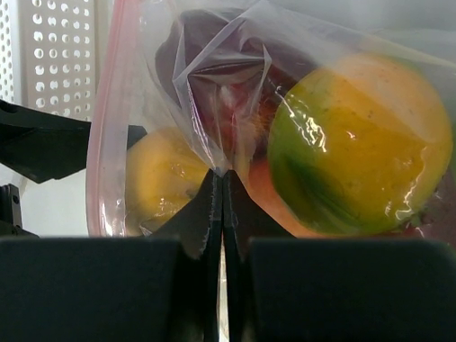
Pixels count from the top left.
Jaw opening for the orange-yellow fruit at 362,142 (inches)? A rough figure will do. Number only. 3
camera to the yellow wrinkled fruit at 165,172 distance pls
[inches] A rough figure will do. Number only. 7
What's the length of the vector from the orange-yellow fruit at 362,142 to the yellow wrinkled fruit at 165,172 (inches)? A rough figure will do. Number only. 4
